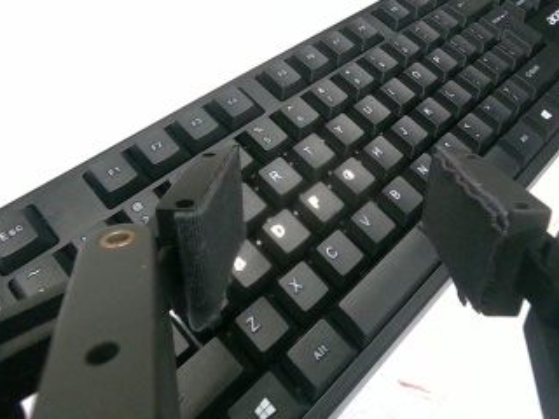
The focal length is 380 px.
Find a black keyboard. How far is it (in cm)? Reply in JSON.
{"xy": [477, 75], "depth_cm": 19.5}
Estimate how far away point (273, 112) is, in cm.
16.9
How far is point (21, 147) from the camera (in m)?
0.163
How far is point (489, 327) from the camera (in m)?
0.153
